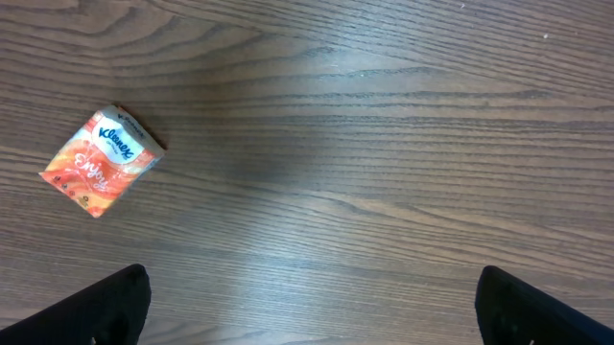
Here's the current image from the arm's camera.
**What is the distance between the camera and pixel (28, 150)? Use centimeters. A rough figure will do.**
25 centimeters.

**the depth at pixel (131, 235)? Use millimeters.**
282 millimeters.

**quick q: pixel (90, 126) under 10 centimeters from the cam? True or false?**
False.

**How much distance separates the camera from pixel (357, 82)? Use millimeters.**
251 millimeters.

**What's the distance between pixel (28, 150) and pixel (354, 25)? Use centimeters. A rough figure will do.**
28 centimeters.

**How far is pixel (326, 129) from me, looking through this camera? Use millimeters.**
262 millimeters.

